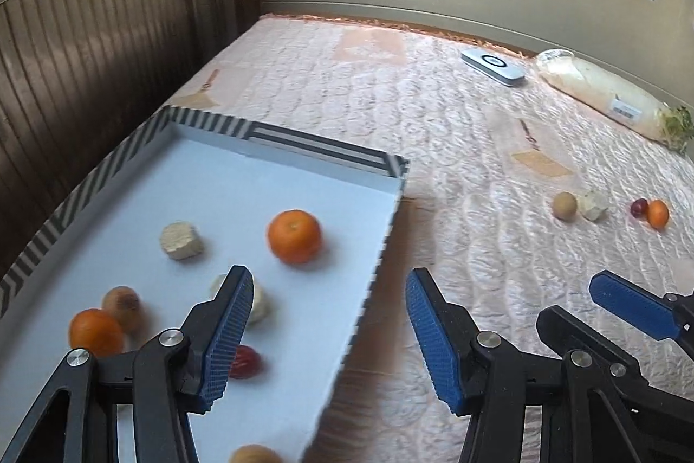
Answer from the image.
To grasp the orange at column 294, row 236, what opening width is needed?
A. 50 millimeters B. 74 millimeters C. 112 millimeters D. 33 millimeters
D.
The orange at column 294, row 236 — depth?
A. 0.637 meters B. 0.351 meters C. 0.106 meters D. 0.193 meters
D.
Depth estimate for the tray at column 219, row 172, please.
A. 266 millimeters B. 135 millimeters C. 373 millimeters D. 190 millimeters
A.
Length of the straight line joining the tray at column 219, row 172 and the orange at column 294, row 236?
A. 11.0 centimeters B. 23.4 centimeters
A.
